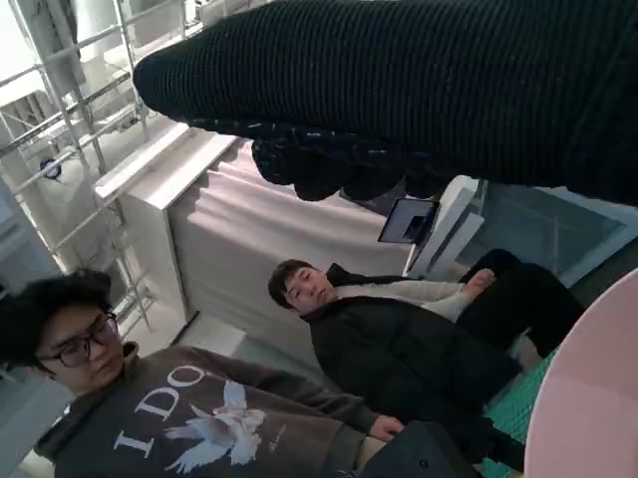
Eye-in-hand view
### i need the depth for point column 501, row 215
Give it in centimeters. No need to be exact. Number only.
189

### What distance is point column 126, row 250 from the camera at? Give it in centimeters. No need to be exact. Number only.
399

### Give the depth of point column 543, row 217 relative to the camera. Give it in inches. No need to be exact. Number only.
71

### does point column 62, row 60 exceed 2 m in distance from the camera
Yep

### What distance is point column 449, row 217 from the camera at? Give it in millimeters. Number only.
1499

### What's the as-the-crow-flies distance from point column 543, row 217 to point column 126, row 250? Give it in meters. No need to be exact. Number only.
3.67

